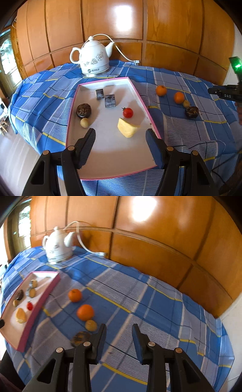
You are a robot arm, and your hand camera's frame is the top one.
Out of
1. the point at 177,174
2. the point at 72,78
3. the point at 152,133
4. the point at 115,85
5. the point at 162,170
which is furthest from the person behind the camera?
the point at 72,78

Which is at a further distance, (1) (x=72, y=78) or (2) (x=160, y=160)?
(1) (x=72, y=78)

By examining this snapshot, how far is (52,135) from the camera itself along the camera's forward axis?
19.3cm

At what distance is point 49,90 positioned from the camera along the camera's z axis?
0.338m

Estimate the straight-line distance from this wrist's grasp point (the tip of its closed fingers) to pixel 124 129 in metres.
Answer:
0.057

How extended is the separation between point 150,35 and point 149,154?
1.852 feet

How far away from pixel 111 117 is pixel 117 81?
0.160 metres

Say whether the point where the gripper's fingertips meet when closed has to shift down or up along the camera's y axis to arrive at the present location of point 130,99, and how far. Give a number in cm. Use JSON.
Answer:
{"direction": "up", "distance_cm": 5.2}

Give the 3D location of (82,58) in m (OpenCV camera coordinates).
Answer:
(-0.173, -0.216, 0.368)

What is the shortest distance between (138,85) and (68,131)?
0.287 meters

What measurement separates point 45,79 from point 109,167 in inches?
26.34

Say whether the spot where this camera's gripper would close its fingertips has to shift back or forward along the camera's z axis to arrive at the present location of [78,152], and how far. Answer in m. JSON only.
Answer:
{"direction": "back", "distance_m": 0.063}

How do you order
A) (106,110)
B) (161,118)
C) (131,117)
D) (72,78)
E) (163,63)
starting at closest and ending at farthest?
1. (161,118)
2. (131,117)
3. (106,110)
4. (72,78)
5. (163,63)

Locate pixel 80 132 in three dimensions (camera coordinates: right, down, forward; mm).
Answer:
(-98, 67, 206)

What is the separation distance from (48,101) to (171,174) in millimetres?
408

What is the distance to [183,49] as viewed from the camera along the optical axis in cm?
39.4

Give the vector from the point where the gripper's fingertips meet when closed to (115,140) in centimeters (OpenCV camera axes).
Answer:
(-1.0, 4.4, 6.1)

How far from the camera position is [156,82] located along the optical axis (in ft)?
1.230

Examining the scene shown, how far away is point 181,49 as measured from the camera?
15.62 inches

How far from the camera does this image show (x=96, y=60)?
0.371 m

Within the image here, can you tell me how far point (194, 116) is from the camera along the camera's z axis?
0.213 metres

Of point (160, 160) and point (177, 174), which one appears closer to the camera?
point (177, 174)

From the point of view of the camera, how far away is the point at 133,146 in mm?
181

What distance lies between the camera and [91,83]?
325 mm

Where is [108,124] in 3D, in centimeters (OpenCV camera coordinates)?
(-2.9, 4.7, 22.4)

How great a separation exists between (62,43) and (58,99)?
1.728ft

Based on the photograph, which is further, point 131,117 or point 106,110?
point 106,110
